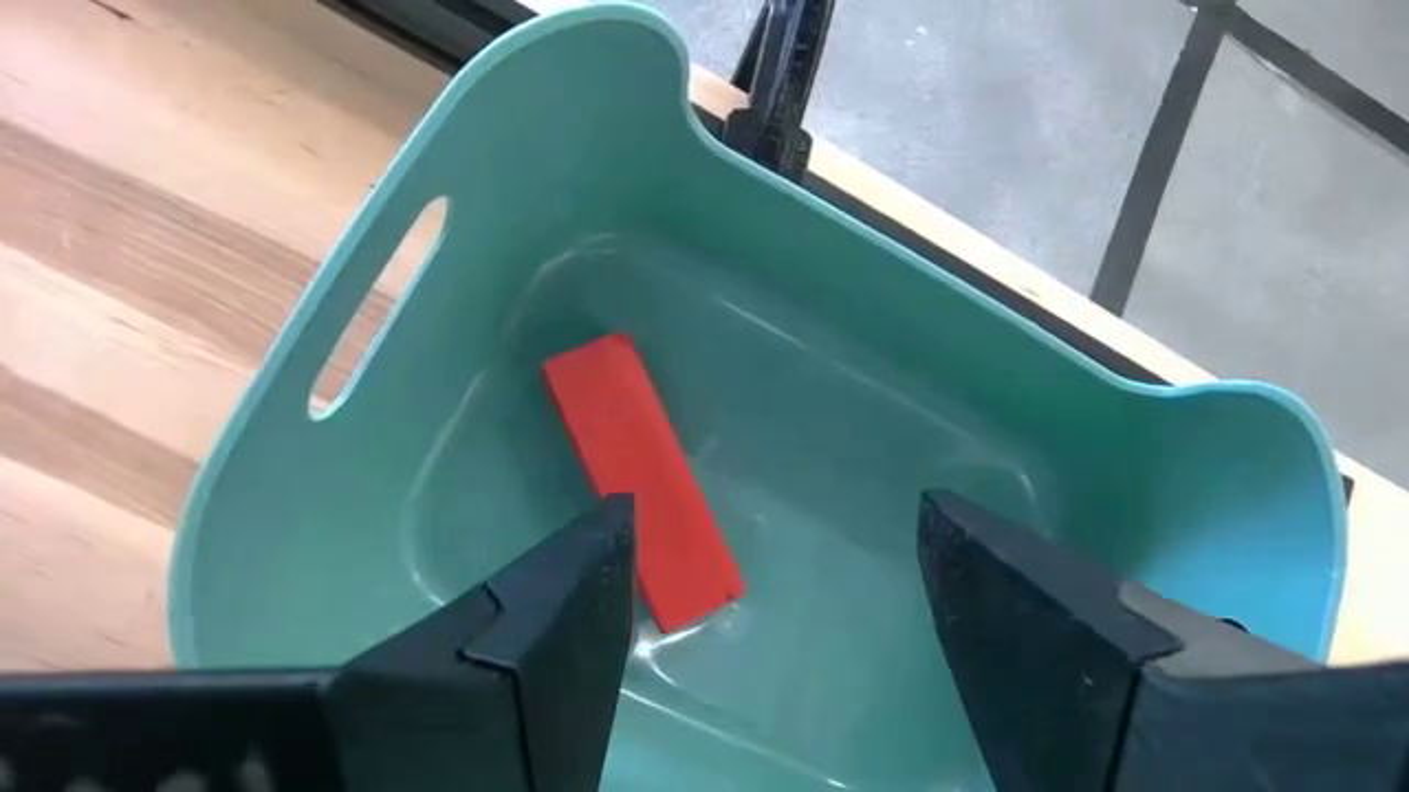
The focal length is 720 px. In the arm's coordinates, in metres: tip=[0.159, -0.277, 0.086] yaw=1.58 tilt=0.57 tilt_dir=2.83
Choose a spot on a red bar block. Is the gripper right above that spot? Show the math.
Red bar block: at (599, 381)
Spot straight below the gripper: (697, 522)
Error right in the picture ≈ -0.027 m
Error up in the picture ≈ 0.037 m
Picture right, in the arm's axes = (cos(yaw), sin(yaw)) = (cos(1.58), sin(1.58)) = (-0.009, 1.000)
Picture up, in the arm's axes = (-sin(yaw), cos(yaw)) = (-1.000, -0.009)
Move = error right · picture right + error up · picture up = -0.027 · (-0.009, 1.000) + 0.037 · (-1.000, -0.009) = (-0.037, -0.027) m
New position = tip + move = (0.159, -0.277) + (-0.037, -0.027) = (0.122, -0.304) m
Distance to move = √((-0.037)² + (-0.027)²) = 0.046 m
Lined up (within 0.02 m)? 0.046 ≥ 0.02, so no
